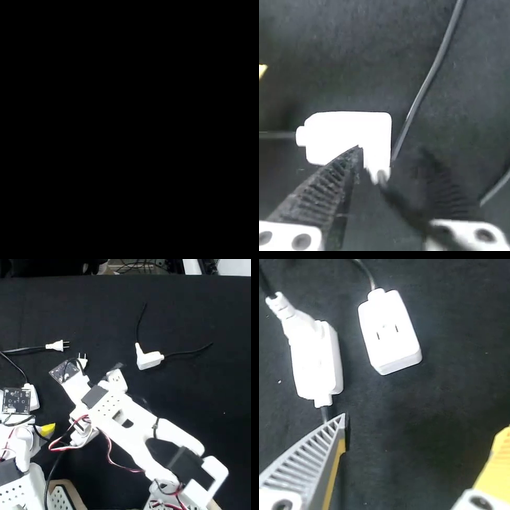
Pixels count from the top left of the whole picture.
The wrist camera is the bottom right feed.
Prompt: In this image, is the white socket at column 388, row 337 narrower than 1 cm?
Response: no

Prompt: How long is the white socket at column 388, row 337, measured along its longest visible side?
Response: 5.6 cm

